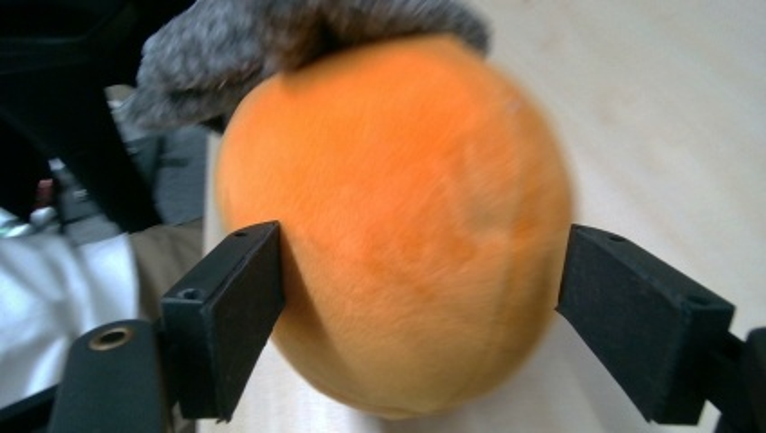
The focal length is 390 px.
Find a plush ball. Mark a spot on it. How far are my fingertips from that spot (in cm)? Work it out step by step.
Where the fingertips would meet: pixel (413, 239), depth ≈ 11.2 cm
Plush ball: pixel (389, 152), depth ≈ 10.2 cm
Ahead = object depth − fingertip depth = 10.2 − 11.2 = -1.0 cm
Right of the fingertips ≈ -0.7 cm
Down from the fingertips ≈ -2.3 cm
Total distance = √(ahead² + right² + down²) = √((-1.0)² + (-0.7)² + (-2.3)²) = 2.6 cm
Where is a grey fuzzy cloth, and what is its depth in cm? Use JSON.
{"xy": [235, 40], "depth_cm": 13.9}
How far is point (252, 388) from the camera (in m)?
0.16
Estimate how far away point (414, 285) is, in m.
0.09
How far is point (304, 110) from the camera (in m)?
0.11
